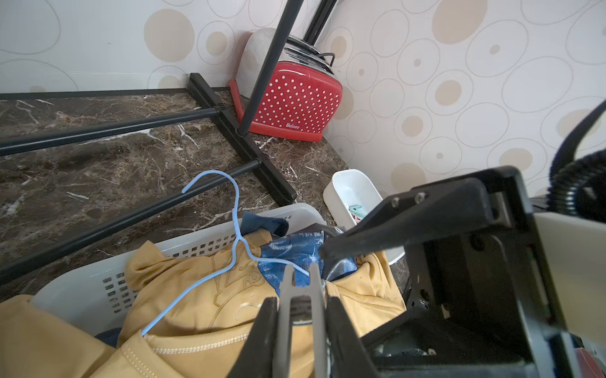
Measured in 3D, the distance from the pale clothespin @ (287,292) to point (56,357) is 198 mm.
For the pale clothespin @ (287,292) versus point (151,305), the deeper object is point (151,305).
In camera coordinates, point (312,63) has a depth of 518 mm.
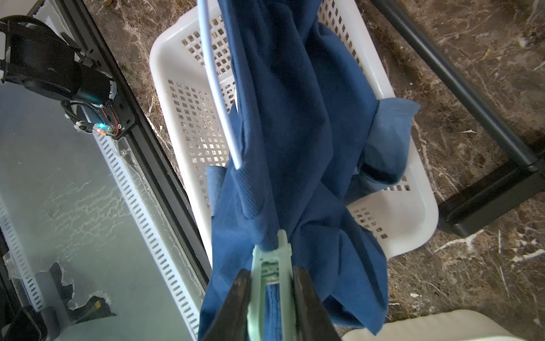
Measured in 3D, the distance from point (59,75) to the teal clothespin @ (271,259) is 442 mm.
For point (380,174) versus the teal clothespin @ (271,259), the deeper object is point (380,174).
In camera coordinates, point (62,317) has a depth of 442 mm.
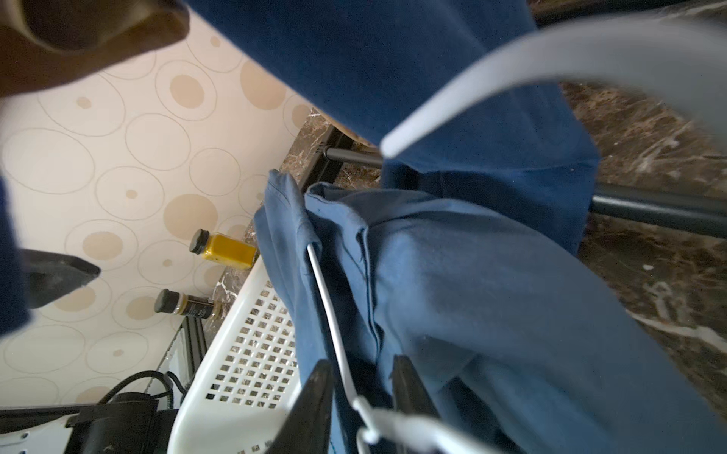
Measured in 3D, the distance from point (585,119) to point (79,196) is 756 mm.
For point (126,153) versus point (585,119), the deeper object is point (126,153).
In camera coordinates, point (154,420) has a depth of 358 mm.
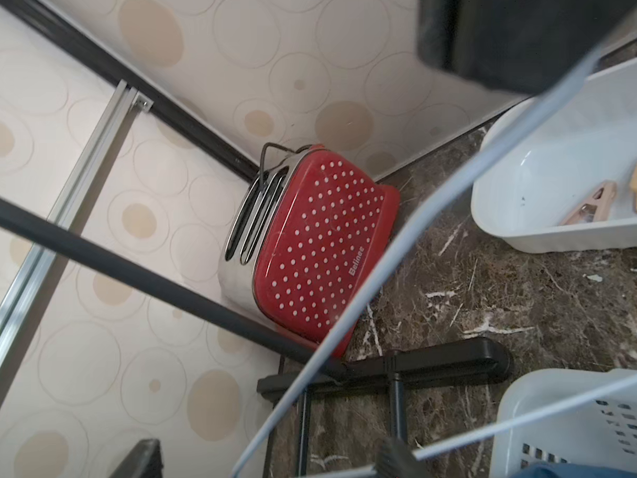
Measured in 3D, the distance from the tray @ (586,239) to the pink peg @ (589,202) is 57 mm.
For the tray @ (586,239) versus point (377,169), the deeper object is point (377,169).
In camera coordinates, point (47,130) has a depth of 493 mm.
